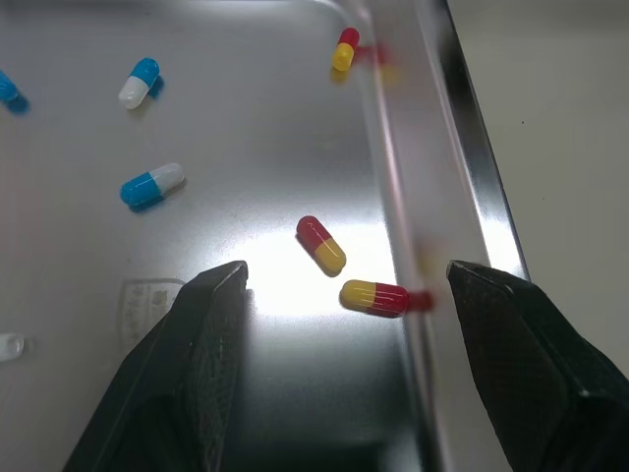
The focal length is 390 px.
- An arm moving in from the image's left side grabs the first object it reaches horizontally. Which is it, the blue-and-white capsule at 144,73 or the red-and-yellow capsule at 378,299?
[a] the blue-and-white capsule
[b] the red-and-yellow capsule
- a
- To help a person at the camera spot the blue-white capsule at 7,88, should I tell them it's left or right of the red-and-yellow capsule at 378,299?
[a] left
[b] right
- a
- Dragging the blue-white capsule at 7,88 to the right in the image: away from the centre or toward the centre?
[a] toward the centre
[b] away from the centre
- a
